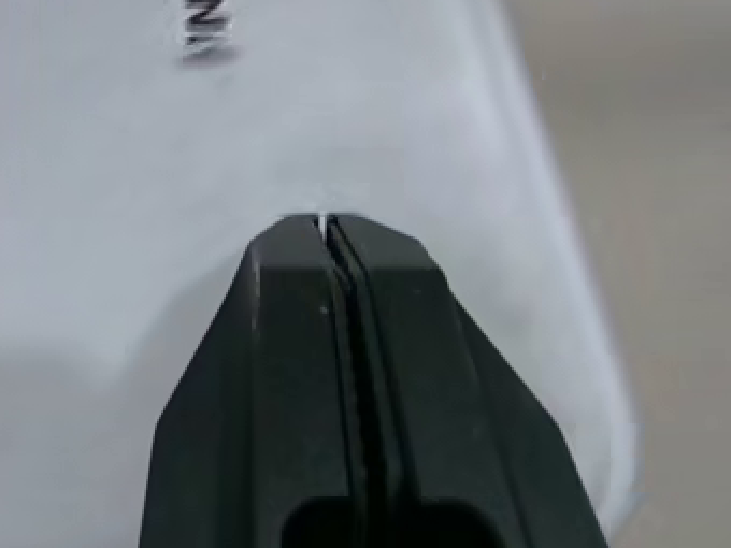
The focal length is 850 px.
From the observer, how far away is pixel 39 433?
0.097 meters

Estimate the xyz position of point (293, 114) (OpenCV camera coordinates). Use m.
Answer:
(-0.010, -0.021, 0.112)

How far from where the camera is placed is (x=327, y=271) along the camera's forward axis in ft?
0.255

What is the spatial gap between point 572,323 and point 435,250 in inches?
0.69

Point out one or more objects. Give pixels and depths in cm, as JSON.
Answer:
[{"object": "lid", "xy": [226, 160], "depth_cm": 11.0}]

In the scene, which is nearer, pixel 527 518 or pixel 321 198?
pixel 527 518

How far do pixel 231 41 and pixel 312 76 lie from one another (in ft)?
0.045

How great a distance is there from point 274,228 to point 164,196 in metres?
0.028

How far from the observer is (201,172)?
110 mm

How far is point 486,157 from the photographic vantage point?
0.108 metres

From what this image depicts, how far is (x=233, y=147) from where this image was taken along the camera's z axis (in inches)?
4.37

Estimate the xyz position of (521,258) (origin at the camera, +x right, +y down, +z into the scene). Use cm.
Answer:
(1.8, -0.2, 10.3)

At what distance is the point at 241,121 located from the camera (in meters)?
0.112

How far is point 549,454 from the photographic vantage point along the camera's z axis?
6.7cm

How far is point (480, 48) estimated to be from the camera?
11.7 centimetres

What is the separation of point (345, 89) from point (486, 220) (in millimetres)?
27

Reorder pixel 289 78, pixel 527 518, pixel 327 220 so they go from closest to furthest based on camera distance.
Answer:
pixel 527 518 < pixel 327 220 < pixel 289 78

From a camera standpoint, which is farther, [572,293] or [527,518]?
[572,293]
